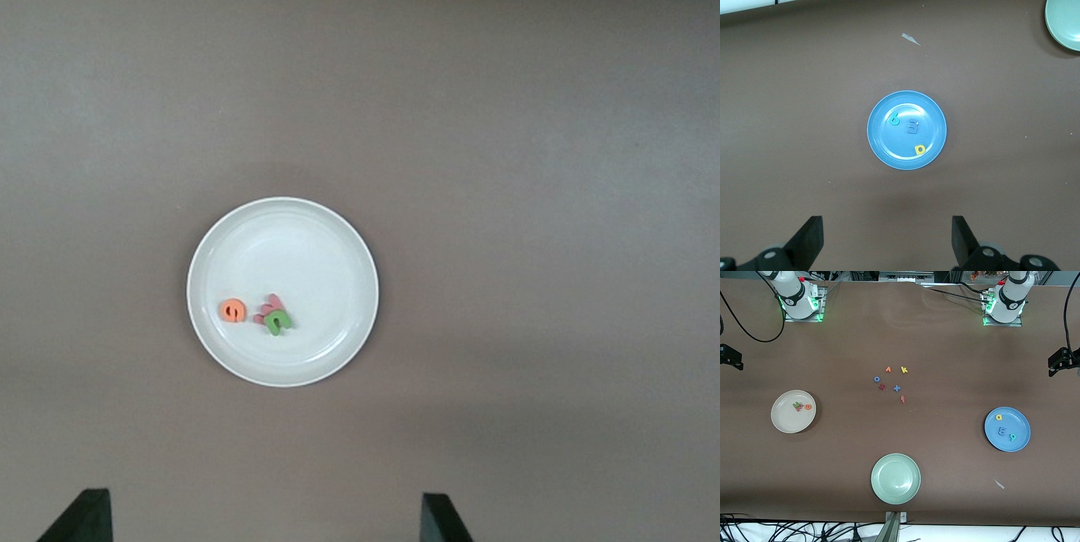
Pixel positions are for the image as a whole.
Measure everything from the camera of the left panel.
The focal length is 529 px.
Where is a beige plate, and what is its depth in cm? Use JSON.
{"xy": [316, 247], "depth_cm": 55.4}
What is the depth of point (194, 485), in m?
0.615
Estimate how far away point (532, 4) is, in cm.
51.4
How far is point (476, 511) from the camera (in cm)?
61.7
